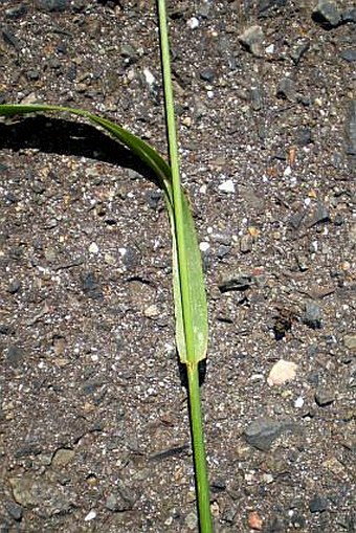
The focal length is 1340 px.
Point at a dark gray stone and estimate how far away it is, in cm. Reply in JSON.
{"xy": [265, 432], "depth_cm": 39.7}
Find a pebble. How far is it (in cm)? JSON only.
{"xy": [41, 495], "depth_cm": 38.7}
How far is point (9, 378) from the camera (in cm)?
38.8
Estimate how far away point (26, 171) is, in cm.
39.1
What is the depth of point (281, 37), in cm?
40.4
